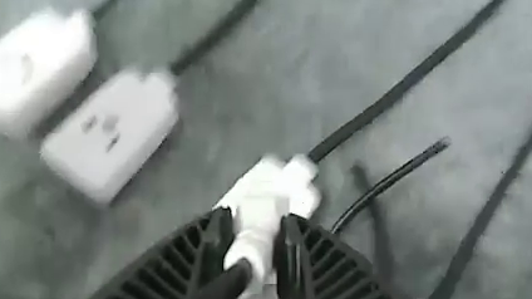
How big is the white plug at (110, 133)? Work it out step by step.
True size ≈ 6.0 cm
Edges: (68, 180), (167, 71)
Size in the image = sqrt((167 - 68)^2 + (180 - 71)^2) = 147 px
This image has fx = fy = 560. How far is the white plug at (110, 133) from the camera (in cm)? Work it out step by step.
Depth = focal length * true size / size in the image = 560 * 6.0 / 147 = 22.9 cm
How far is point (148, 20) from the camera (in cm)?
26.5
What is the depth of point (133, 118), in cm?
22.6
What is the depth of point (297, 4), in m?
0.274
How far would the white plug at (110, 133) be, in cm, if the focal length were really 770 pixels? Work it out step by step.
Depth = focal length * true size / size in the image = 770 * 6.0 / 147 = 31.4 cm
